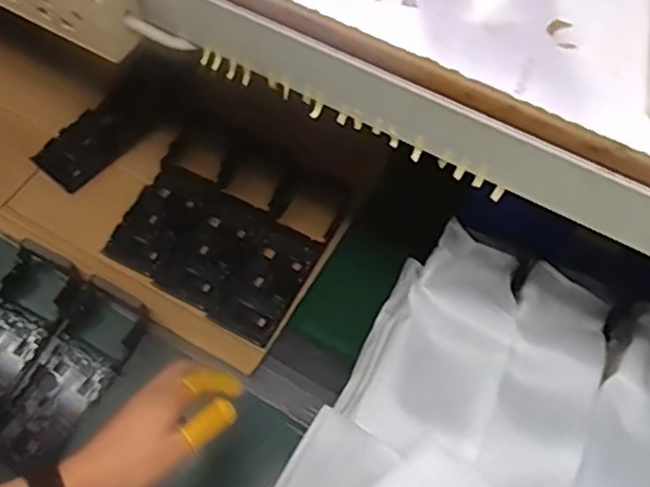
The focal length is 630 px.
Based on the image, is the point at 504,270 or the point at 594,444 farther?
the point at 504,270

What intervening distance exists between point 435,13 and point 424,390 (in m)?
0.320

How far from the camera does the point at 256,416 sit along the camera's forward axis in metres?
0.755

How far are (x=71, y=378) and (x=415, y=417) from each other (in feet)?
1.322

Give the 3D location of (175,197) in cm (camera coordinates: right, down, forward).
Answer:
(-19.2, -5.9, 80.5)

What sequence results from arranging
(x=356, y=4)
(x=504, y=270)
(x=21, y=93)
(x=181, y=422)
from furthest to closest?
1. (x=21, y=93)
2. (x=504, y=270)
3. (x=181, y=422)
4. (x=356, y=4)

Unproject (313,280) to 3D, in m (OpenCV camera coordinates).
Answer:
(-0.015, 0.045, 0.759)

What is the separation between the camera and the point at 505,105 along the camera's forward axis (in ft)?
0.992

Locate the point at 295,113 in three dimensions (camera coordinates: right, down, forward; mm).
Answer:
(-38, -161, 802)

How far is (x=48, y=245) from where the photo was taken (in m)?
0.762

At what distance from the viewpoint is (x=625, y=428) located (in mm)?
517

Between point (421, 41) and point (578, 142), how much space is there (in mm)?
88

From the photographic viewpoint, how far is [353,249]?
77.0 cm

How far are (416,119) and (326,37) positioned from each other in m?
0.063

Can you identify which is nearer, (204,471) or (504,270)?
(504,270)

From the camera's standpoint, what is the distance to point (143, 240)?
0.774 m

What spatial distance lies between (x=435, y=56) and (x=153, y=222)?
1.808ft

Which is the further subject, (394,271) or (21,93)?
(21,93)

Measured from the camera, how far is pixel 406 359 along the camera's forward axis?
55.3 centimetres

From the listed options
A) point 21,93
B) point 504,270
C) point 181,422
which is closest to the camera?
point 181,422

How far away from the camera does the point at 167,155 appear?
0.816 m

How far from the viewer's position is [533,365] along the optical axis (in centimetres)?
54.3

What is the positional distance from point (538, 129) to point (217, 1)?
0.594 ft
